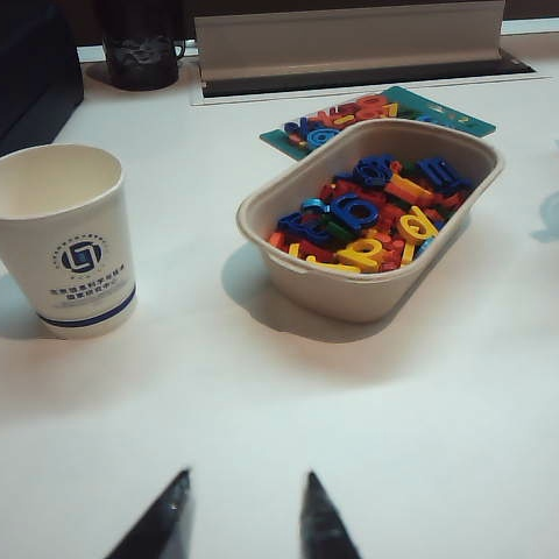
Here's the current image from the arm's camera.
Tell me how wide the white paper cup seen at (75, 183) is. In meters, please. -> About 0.067 meters, judging by the image.
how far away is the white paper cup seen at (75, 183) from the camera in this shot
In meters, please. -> 0.289 meters, roughly.
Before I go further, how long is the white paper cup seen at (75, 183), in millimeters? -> I'd put the white paper cup seen at (75, 183) at 102 millimeters.
